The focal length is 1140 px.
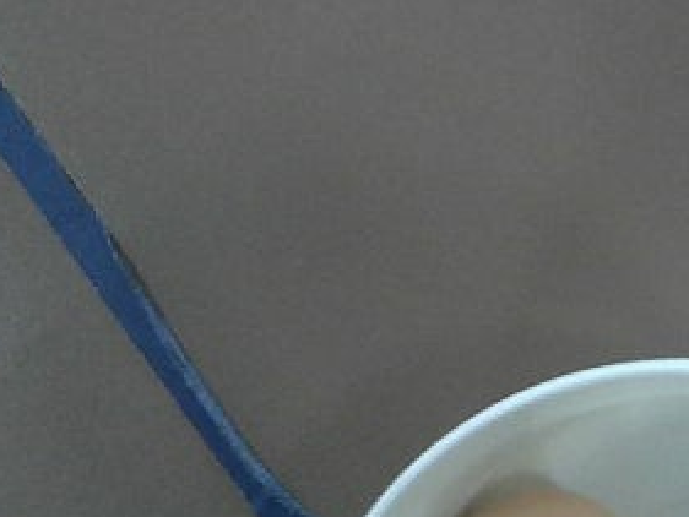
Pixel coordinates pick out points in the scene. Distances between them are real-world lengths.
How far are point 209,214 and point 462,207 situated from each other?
53mm

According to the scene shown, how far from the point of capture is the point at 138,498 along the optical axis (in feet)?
0.801

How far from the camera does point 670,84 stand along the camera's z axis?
0.194m

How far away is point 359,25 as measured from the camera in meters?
0.218

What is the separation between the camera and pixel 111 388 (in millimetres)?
245

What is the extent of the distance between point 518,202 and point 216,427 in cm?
7.6

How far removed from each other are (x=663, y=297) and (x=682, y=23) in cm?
4.9

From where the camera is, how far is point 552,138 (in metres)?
0.204

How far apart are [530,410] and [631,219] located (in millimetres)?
40

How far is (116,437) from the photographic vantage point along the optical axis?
245mm

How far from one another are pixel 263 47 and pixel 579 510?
0.107 meters

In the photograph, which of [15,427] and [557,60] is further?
[15,427]

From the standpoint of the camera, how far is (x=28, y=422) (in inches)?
9.99

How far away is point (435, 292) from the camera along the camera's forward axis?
21.5cm

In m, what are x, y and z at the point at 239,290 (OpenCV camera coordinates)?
(-0.020, 0.006, 0.232)

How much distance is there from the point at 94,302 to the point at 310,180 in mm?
54

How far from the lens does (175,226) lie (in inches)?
9.31

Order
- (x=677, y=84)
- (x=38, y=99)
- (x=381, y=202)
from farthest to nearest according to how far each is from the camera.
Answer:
(x=38, y=99) → (x=381, y=202) → (x=677, y=84)

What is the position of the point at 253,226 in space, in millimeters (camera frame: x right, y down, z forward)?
(-18, -6, 230)

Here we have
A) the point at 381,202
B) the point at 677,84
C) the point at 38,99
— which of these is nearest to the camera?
the point at 677,84

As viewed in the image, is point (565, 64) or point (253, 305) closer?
point (565, 64)

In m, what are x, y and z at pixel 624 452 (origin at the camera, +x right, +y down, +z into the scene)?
(0.047, 0.033, 0.193)

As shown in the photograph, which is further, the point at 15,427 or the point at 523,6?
the point at 15,427
